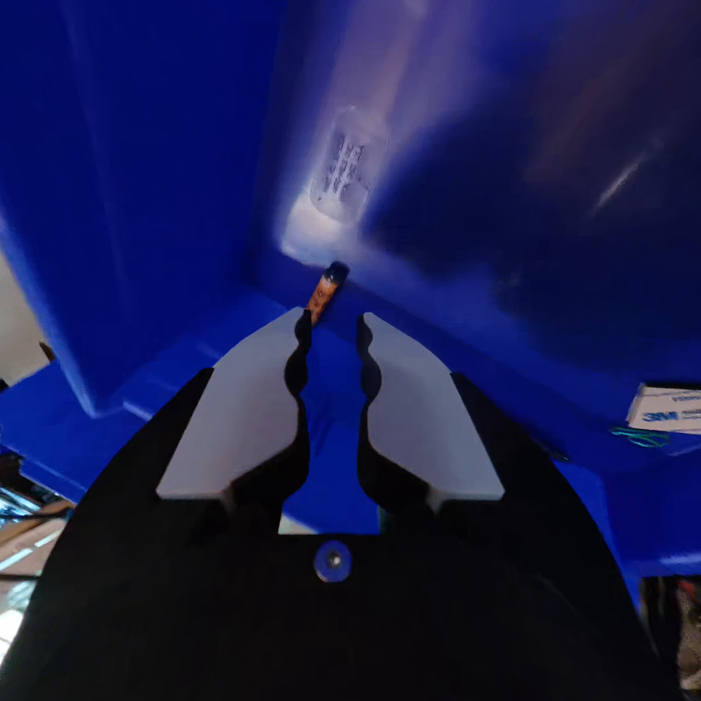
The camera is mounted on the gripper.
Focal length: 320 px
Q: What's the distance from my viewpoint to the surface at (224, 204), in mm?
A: 139 millimeters
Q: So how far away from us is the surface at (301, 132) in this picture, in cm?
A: 12.9 centimeters
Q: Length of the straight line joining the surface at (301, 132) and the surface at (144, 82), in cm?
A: 6.2 centimeters
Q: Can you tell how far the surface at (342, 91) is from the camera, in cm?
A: 11.5 centimeters
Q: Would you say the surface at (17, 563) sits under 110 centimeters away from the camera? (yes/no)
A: yes
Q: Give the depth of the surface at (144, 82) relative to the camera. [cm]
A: 8.0 centimeters
